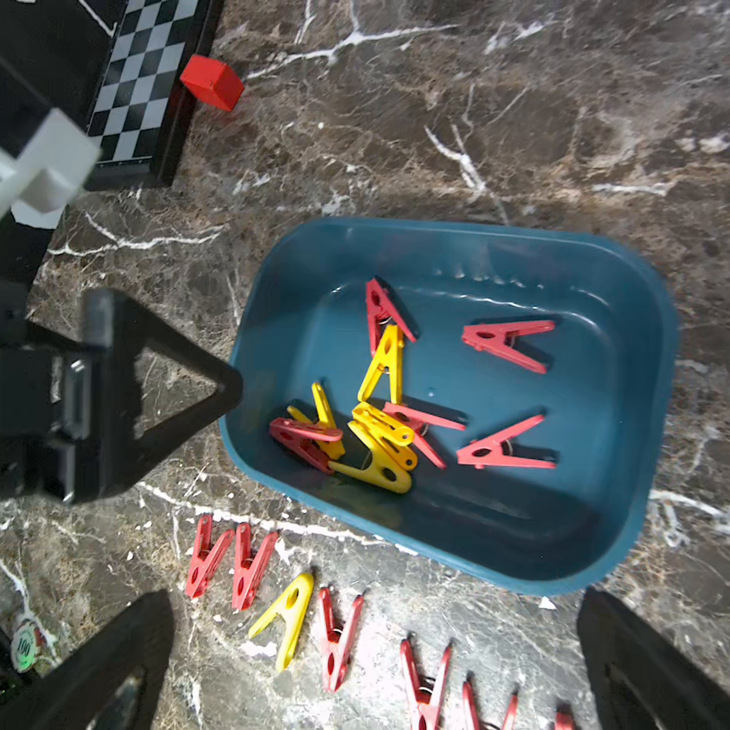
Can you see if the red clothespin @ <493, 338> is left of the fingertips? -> No
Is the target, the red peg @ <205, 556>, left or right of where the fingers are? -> Left
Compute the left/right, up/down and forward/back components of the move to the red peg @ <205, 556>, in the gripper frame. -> Left by 0.134 m, down by 0.177 m, forward by 0.168 m
